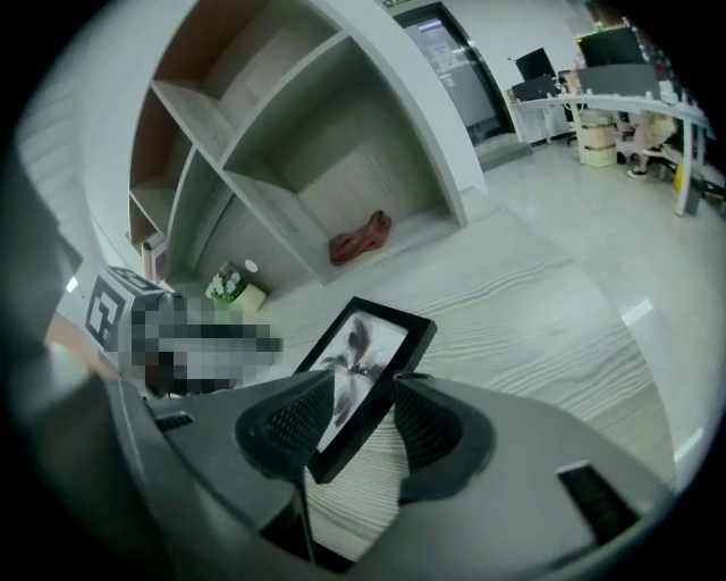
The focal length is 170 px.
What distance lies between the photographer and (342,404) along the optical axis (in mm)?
128

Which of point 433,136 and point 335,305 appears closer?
point 433,136

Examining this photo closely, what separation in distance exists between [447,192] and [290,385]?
26.0cm

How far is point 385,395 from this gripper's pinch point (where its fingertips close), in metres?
0.042

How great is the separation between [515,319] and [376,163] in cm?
32.5

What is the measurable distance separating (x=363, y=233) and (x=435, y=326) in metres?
0.242

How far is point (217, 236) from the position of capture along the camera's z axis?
0.437 meters

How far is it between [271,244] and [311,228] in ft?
0.582

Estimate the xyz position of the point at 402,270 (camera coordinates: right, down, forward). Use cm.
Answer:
(5.3, -2.3, 22.6)

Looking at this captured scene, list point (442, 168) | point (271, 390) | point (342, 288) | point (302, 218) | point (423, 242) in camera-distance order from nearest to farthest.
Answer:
point (271, 390)
point (442, 168)
point (423, 242)
point (342, 288)
point (302, 218)

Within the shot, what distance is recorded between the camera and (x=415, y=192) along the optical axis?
0.305 meters

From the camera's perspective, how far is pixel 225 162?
7.07 inches

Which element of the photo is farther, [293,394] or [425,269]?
[425,269]

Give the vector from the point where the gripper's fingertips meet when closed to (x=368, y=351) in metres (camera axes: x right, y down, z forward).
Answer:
(0.012, 0.006, 0.047)

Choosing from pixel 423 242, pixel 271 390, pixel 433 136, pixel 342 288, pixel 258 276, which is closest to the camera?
pixel 271 390

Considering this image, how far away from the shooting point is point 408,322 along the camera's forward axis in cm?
14.8

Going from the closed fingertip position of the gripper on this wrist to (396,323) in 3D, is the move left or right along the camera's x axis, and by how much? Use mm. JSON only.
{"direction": "right", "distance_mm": 38}

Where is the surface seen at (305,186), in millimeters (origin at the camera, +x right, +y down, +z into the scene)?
(-121, -215, 323)

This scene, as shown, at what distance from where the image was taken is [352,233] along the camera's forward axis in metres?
0.361

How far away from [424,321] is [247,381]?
33.4 cm

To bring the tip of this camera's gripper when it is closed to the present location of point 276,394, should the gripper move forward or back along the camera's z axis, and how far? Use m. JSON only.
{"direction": "back", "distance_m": 0.044}

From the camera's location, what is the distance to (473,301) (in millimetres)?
137

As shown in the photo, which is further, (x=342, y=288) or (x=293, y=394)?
(x=342, y=288)

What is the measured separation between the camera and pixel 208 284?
600mm

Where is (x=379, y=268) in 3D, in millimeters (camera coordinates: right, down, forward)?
(26, -30, 263)

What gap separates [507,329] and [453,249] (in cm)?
12.2

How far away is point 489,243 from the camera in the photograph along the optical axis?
0.546 feet
